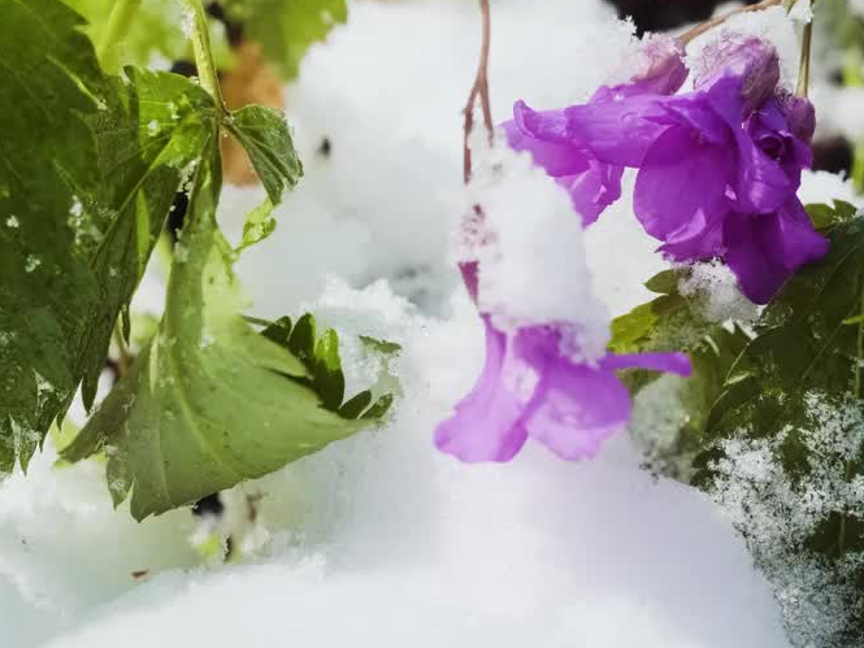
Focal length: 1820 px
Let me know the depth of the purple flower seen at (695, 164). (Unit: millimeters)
Looks like 168 mm.
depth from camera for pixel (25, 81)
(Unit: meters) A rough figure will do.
Pixel (25, 81) sits about 0.16 m away.
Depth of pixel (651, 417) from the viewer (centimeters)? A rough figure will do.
Looks like 19 cm.
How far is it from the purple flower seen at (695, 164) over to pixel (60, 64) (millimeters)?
Around 58 mm, point to point.
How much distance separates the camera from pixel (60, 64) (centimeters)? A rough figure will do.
About 16 cm.
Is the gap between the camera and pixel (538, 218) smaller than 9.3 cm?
no
